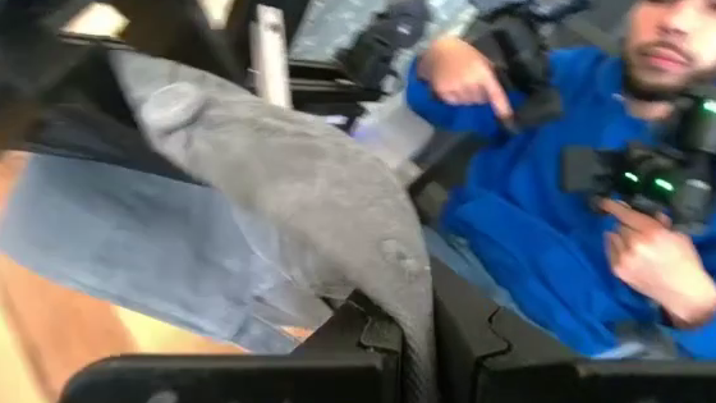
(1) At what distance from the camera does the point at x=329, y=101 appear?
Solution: 57.0 centimeters
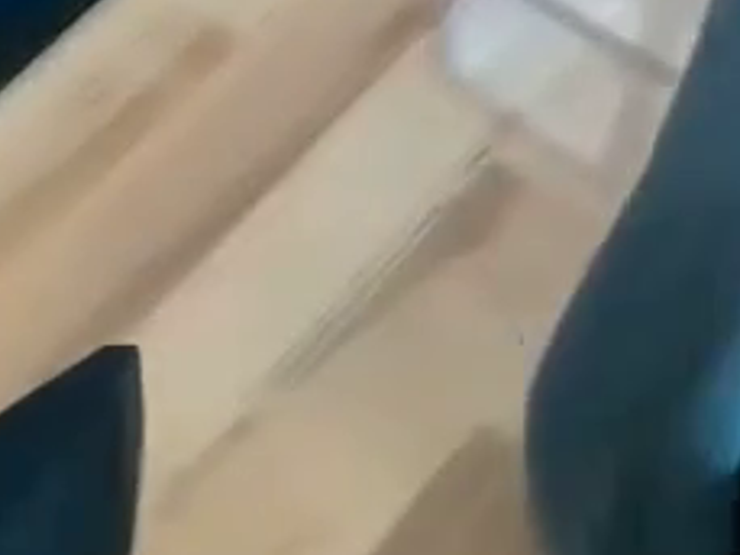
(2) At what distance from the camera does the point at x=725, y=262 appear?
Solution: 8.9 centimeters
